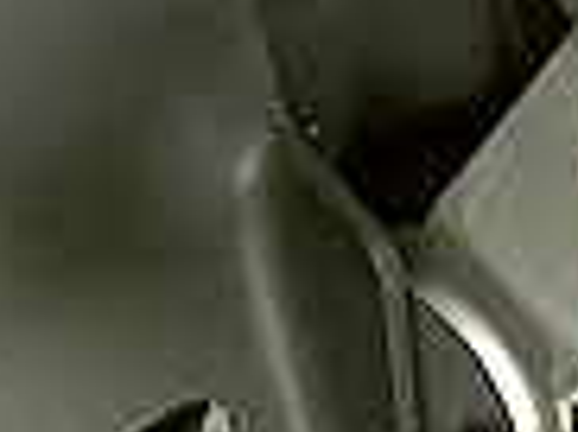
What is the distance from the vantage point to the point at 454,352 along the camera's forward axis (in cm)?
21.2

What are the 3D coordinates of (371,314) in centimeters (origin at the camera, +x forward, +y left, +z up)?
(21.5, -3.1, -3.7)

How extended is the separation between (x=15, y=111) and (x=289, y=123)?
9.9cm

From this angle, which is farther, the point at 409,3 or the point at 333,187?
the point at 409,3

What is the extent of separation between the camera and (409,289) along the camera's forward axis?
21.7 centimetres

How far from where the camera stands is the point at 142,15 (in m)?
0.189

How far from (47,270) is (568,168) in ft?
0.538

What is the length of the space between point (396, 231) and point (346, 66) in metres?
0.087

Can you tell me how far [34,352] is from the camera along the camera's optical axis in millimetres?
184

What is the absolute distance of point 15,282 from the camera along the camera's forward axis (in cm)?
17.8

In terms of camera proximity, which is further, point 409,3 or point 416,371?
point 409,3

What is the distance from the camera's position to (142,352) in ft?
0.679

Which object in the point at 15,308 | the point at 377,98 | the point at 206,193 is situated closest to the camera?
the point at 15,308

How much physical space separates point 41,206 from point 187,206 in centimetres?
5.0

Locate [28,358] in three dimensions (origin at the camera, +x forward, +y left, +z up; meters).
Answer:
(0.183, 0.084, -0.046)

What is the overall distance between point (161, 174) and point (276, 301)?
0.231 feet

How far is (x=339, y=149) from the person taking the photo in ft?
0.896

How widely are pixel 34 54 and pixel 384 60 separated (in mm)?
169

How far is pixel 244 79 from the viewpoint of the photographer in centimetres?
21.4

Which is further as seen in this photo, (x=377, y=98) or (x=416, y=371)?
(x=377, y=98)

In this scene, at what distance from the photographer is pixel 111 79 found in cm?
18.6

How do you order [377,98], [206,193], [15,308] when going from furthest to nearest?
[377,98] → [206,193] → [15,308]

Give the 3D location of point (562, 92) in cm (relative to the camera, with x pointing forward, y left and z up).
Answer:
(16.5, -7.9, 3.6)
